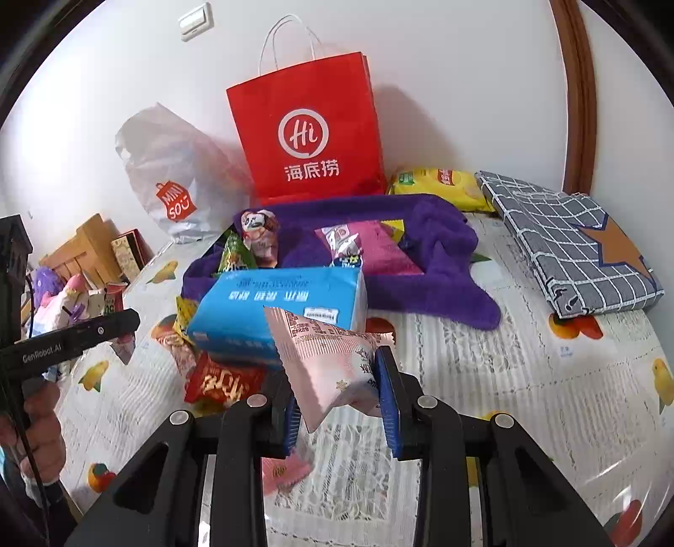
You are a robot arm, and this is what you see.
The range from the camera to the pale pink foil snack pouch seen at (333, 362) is nine centimetres.
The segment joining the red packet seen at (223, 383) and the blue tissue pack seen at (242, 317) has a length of six centimetres.
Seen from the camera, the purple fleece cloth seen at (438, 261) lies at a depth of twenty-five centimetres.
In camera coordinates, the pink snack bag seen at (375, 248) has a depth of twenty-five centimetres.
